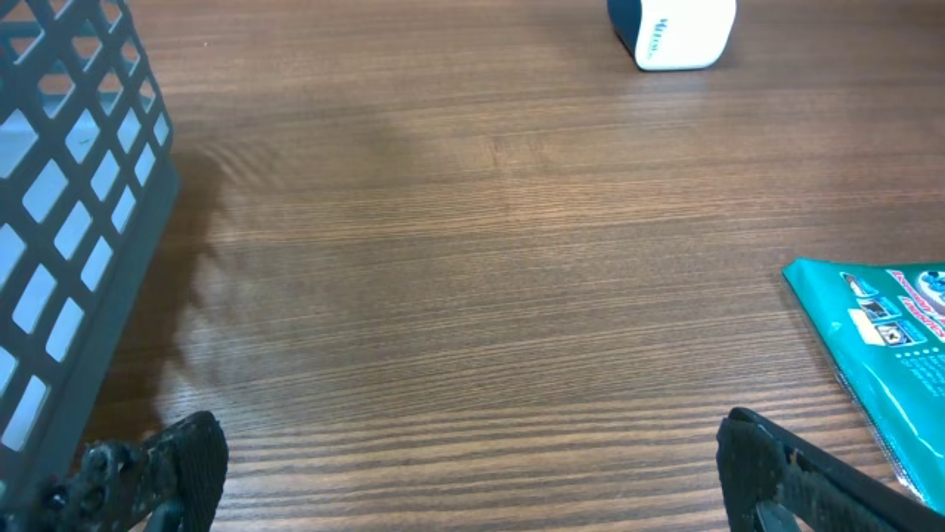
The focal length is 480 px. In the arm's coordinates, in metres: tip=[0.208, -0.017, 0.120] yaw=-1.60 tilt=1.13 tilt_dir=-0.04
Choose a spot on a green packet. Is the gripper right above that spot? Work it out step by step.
Green packet: at (874, 305)
Going straight down, the gripper lands: below the picture
Gap right in the picture ≈ 0.229 m
Gap up in the picture ≈ 0.118 m
Picture right, in the arm's axes = (cos(yaw), sin(yaw)) = (cos(-1.60), sin(-1.60)) = (-0.029, -1.000)
Picture up, in the arm's axes = (-sin(yaw), cos(yaw)) = (1.000, -0.029)
Move = gap right · picture right + gap up · picture up = 0.229 · (-0.029, -1.000) + 0.118 · (1.000, -0.029) = (0.111, -0.232) m
New position = tip + move = (0.208, -0.017) + (0.111, -0.232) = (0.319, -0.249) m
Distance to move = √(0.111² + (-0.232)²) = 0.257 m
Lined up (within 0.02 m)? 0.257 ≥ 0.02, so no
